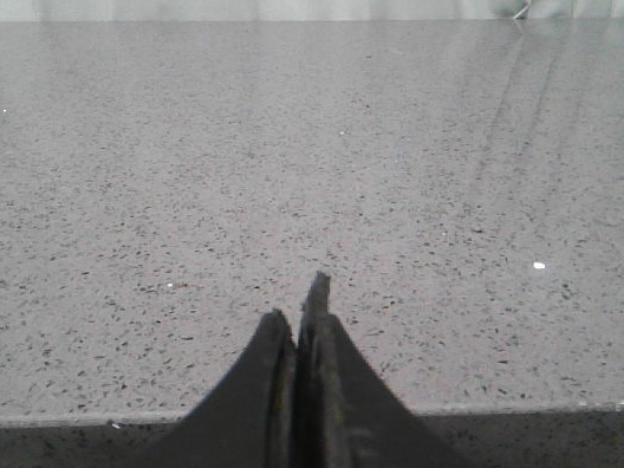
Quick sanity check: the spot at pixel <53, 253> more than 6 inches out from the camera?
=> yes
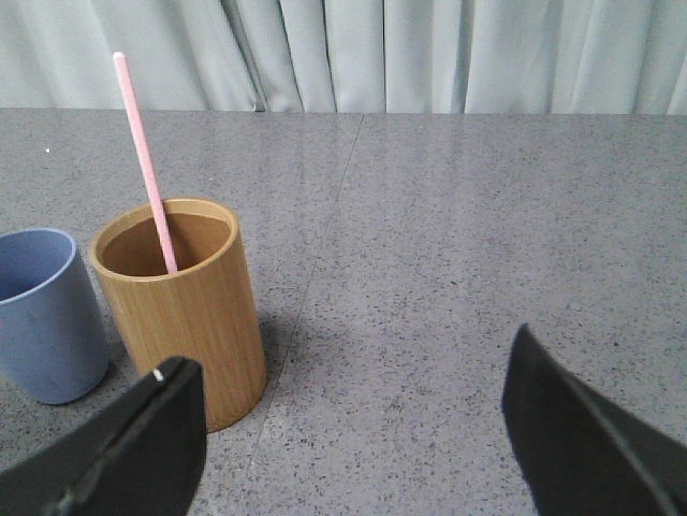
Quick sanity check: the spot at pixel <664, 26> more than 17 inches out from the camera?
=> yes
